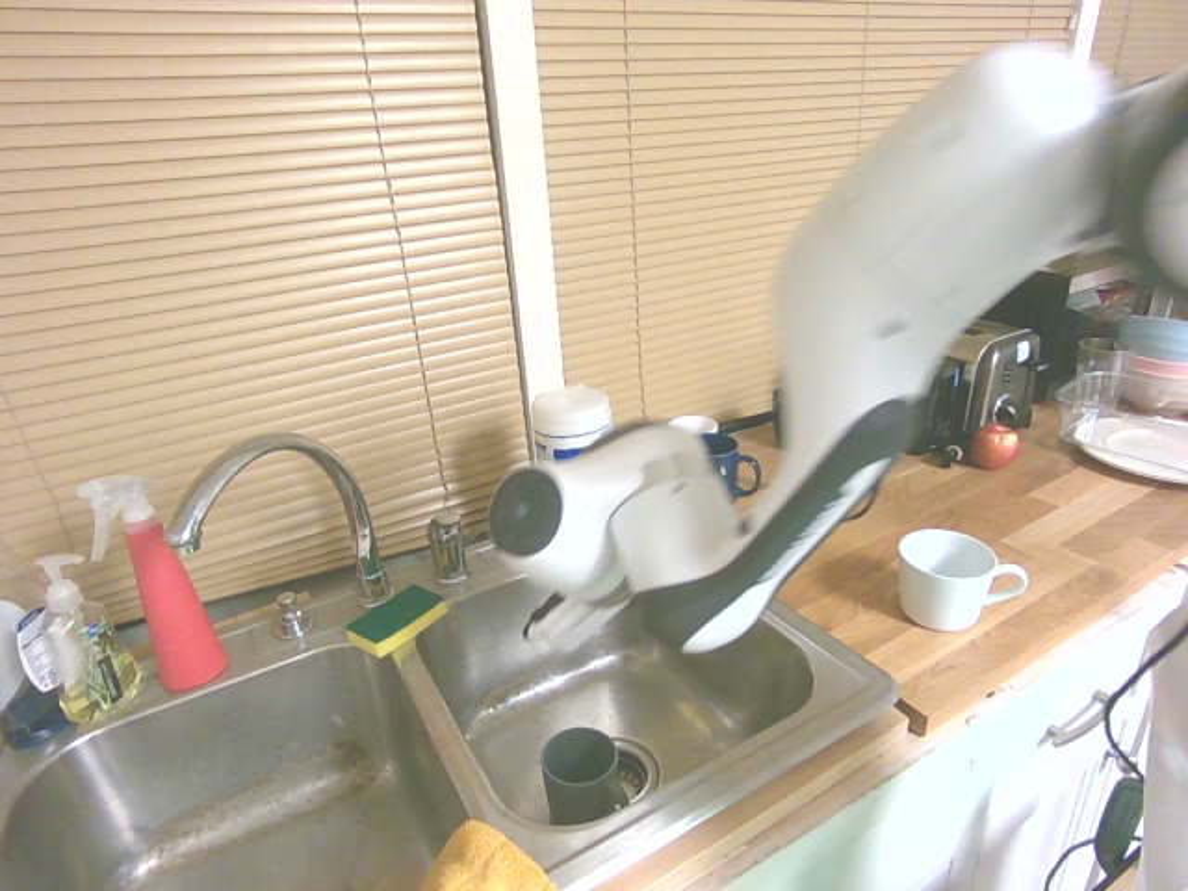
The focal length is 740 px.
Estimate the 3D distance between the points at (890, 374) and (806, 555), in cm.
14.4
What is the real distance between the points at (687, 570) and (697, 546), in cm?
1.8
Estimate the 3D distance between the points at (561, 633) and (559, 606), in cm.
2.9
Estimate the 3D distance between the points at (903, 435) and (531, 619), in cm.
38.3
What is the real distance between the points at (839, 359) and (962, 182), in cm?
10.5
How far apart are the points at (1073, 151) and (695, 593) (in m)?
0.32
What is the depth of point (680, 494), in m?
0.54
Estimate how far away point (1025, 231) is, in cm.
36.4
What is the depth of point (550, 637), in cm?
69.0
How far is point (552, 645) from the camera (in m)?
0.70
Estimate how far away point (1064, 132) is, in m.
0.34
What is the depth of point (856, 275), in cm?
39.7
